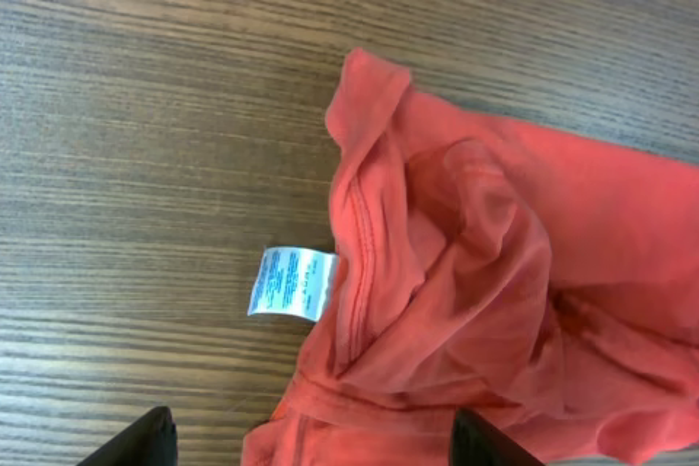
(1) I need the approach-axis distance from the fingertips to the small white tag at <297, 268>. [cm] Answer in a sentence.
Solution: The gripper's remaining advance to be level with the small white tag at <297, 268> is 12.5 centimeters.
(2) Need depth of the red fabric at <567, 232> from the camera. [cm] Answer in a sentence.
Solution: Seen from the camera, the red fabric at <567, 232> lies at a depth of 23.7 centimeters.
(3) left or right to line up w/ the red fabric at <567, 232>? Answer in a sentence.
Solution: In this image, the red fabric at <567, 232> sits on the gripper's right.
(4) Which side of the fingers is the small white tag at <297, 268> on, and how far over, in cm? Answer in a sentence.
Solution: To line the gripper up with the small white tag at <297, 268>, it needs to move 0.8 centimeters left.
